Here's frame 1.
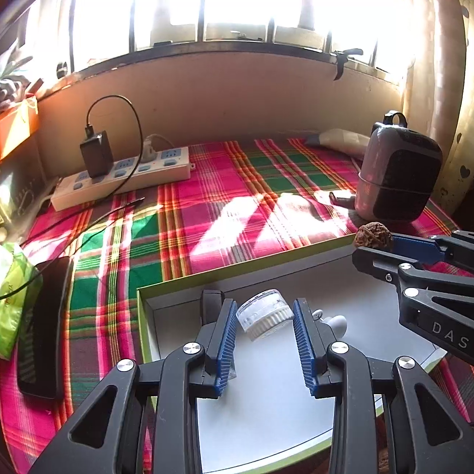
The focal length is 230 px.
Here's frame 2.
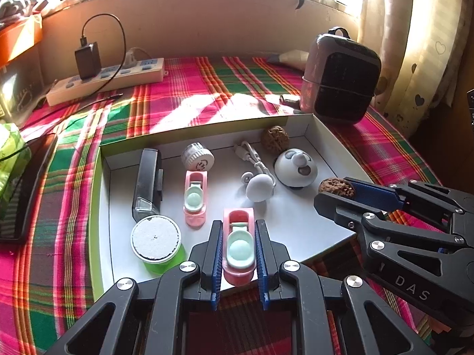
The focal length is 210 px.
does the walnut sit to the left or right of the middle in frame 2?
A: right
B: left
A: right
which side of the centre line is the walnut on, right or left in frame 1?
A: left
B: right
B: right
